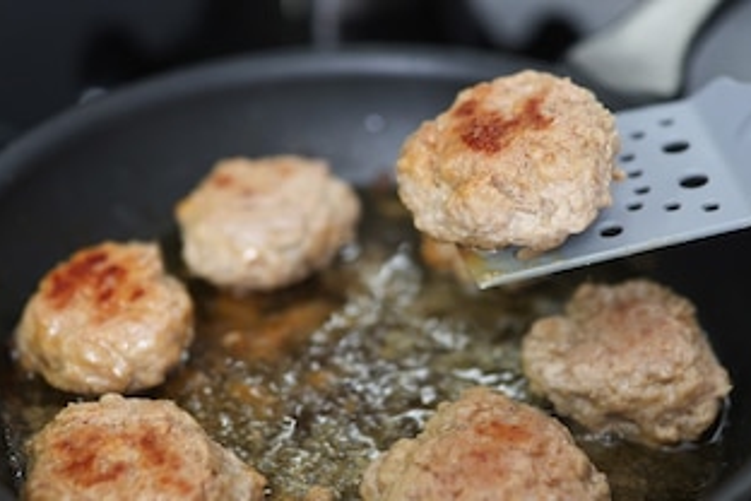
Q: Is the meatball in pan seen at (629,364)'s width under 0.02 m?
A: Nope
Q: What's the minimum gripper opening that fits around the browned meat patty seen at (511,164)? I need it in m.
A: Approximately 0.060 m.
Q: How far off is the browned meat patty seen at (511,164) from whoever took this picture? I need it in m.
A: 0.531 m, roughly.
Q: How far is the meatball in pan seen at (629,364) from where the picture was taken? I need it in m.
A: 0.558 m from the camera.
